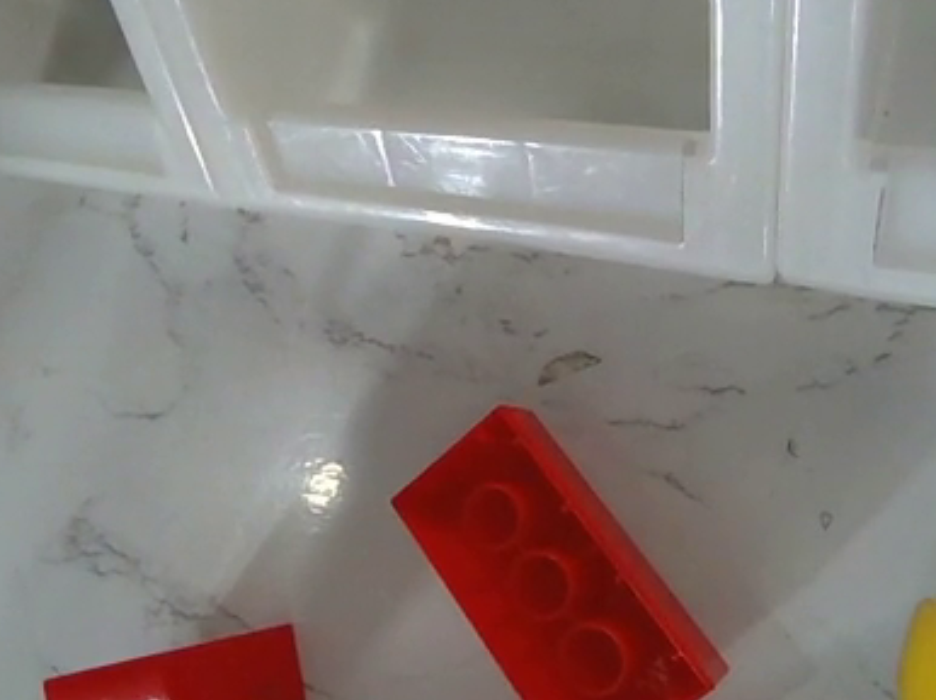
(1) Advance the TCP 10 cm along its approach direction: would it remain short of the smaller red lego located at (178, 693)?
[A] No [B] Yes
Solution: A
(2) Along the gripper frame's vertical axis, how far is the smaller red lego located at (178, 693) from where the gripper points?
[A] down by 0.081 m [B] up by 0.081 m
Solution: A
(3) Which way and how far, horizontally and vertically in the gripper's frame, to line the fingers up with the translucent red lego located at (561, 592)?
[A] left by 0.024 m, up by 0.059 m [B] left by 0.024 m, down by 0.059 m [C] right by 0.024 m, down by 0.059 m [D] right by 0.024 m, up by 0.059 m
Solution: C
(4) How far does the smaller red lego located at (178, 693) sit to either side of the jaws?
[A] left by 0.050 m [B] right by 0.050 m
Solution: A
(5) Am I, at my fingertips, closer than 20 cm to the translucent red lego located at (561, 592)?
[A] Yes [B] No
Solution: A
